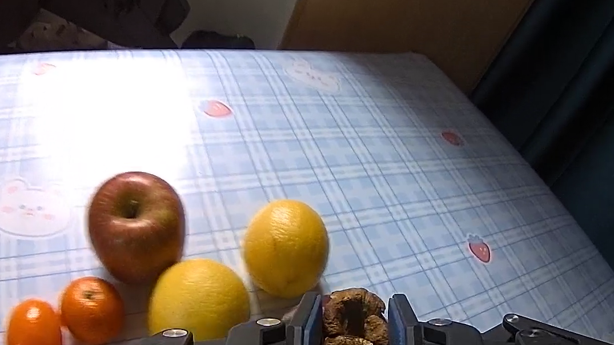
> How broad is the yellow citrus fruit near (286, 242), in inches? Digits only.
2.1
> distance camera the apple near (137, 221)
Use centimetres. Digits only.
20.3
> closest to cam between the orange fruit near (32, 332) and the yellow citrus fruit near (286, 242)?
orange fruit
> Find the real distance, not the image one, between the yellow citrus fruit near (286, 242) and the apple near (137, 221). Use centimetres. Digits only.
8.6
